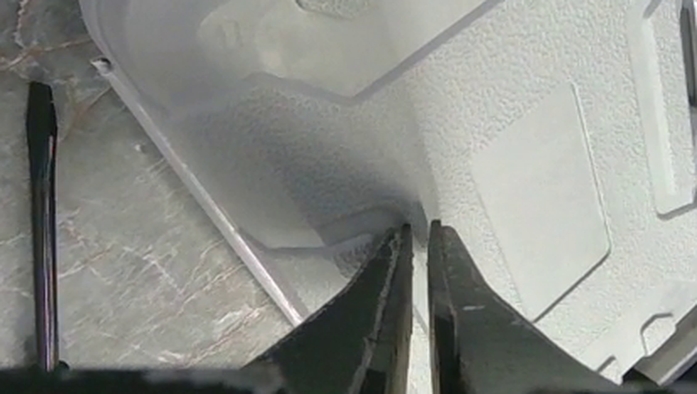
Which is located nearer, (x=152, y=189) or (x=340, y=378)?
(x=340, y=378)

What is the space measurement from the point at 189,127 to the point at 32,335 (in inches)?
3.24

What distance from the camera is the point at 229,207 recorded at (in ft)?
0.439

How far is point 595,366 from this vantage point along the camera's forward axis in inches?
8.42

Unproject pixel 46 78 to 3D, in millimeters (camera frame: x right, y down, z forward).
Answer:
(-59, -24, 149)

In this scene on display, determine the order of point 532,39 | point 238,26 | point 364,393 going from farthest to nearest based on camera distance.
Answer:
point 532,39, point 238,26, point 364,393

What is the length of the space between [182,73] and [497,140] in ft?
0.226

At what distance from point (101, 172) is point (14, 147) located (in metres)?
0.018

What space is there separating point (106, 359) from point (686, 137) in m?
0.159

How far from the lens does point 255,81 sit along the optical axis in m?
0.118

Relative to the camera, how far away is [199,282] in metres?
0.191

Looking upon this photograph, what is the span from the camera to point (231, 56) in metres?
0.115

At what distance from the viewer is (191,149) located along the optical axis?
0.125 m

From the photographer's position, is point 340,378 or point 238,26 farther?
point 238,26

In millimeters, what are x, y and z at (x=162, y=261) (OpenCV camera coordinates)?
(-44, 15, 182)

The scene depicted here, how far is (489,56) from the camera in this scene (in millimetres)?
140

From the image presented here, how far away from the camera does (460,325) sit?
91 mm

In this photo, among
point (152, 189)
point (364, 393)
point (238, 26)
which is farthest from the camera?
point (152, 189)

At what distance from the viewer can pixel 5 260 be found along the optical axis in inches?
6.41

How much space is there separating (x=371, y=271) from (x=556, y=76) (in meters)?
0.067

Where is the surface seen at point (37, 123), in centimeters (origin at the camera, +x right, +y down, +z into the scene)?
(-6.1, -1.5, 15.0)

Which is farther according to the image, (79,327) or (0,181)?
(79,327)
